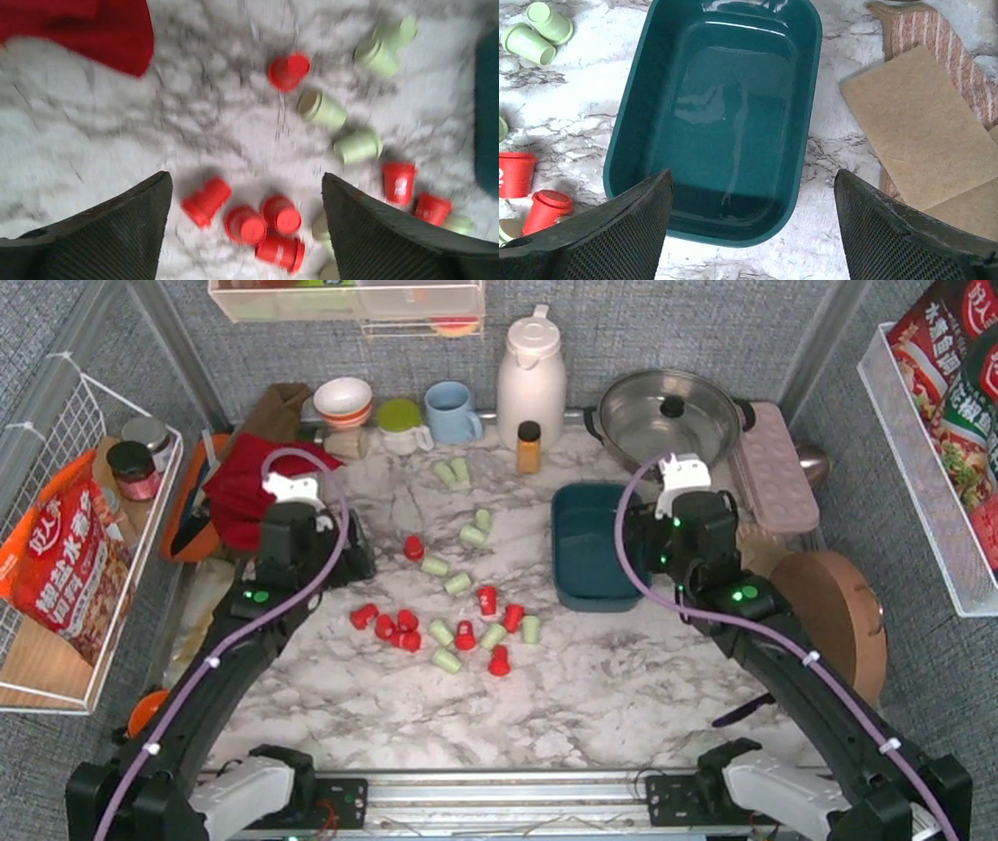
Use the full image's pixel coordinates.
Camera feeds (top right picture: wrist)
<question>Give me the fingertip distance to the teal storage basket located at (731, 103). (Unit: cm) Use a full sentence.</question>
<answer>The distance from the fingertips to the teal storage basket located at (731, 103) is 22.3 cm.</answer>
